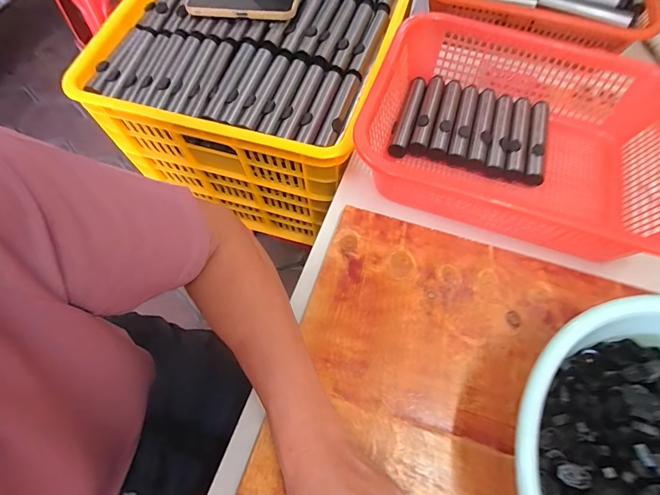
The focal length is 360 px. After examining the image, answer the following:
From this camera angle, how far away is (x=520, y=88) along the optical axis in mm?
535

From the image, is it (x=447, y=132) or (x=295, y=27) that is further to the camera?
(x=295, y=27)

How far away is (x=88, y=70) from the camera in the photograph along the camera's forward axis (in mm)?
545

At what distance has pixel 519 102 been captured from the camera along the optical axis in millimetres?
532

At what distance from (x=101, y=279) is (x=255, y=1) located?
0.50m

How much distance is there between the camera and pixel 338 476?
0.28 m

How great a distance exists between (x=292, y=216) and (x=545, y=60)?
462mm

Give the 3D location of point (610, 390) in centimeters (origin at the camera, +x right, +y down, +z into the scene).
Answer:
(24.6, 12.5, 30.3)

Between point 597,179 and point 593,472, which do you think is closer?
point 593,472

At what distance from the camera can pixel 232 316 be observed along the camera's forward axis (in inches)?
12.95

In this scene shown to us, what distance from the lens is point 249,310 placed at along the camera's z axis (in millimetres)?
329

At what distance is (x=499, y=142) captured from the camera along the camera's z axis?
49.5 cm

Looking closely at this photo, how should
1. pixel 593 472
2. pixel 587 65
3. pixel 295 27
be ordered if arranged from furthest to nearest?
pixel 295 27 > pixel 587 65 > pixel 593 472

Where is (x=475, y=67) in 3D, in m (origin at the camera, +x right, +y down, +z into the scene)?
(0.220, -0.270, 0.538)

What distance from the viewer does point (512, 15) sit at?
0.57 m

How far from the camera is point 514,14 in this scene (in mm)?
568

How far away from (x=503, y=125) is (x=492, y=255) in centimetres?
20.7

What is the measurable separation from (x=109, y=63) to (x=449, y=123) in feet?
1.65

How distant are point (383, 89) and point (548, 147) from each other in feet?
0.85

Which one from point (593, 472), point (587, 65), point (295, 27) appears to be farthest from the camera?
point (295, 27)

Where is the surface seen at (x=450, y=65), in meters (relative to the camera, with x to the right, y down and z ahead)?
(0.186, -0.278, 0.547)

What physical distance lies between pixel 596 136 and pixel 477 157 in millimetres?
208

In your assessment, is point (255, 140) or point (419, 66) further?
point (419, 66)
